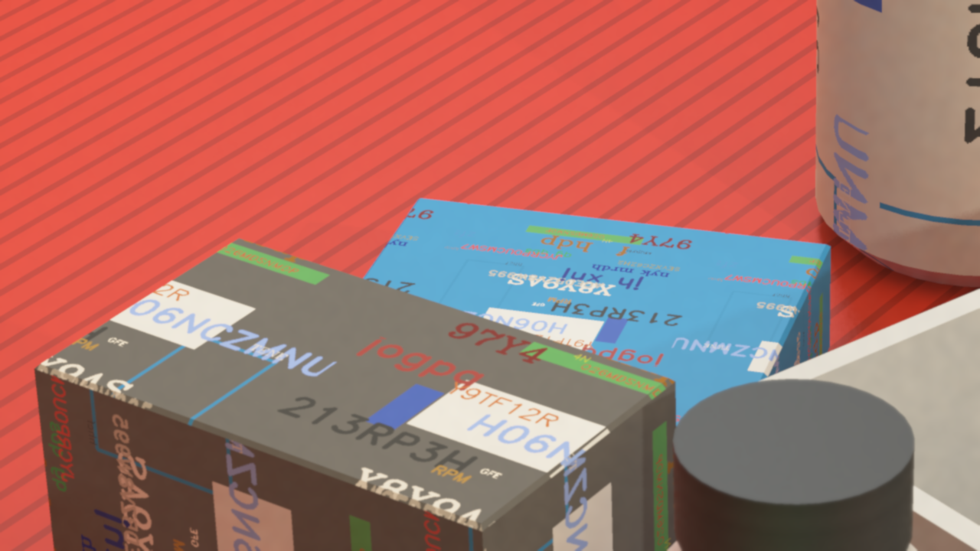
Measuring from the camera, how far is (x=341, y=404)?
63.1cm

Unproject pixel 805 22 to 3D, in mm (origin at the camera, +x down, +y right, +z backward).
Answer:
(-61, 76, -907)

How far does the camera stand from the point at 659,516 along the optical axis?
64.3 cm

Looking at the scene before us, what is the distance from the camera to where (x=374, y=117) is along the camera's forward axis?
870 millimetres

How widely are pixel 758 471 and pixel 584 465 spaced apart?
0.16 m

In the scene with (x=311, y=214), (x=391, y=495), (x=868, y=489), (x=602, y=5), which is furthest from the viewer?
(x=602, y=5)

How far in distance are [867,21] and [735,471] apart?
319mm

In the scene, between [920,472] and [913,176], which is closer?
[920,472]

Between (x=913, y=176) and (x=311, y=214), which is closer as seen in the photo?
(x=913, y=176)

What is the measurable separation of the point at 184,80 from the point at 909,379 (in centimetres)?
30.8

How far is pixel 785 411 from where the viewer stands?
1.547 ft

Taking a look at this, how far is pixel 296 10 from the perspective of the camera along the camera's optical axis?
92.4cm

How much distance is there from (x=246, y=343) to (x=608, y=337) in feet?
0.33

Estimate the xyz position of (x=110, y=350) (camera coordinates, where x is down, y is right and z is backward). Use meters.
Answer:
(0.013, -0.066, -0.650)

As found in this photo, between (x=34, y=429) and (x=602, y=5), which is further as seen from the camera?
(x=602, y=5)

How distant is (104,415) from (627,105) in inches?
10.13

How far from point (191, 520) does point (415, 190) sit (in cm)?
21.0

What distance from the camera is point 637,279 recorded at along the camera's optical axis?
74.5 cm

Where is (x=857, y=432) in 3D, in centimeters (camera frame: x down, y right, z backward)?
(2.0, 4.6, -46.6)

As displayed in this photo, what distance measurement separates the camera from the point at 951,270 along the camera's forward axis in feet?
2.56

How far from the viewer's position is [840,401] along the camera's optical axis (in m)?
0.47

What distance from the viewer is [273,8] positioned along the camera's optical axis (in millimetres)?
925

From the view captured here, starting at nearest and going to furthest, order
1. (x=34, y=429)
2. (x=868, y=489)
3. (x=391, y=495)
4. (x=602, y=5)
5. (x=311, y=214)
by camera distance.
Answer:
(x=868, y=489), (x=391, y=495), (x=34, y=429), (x=311, y=214), (x=602, y=5)
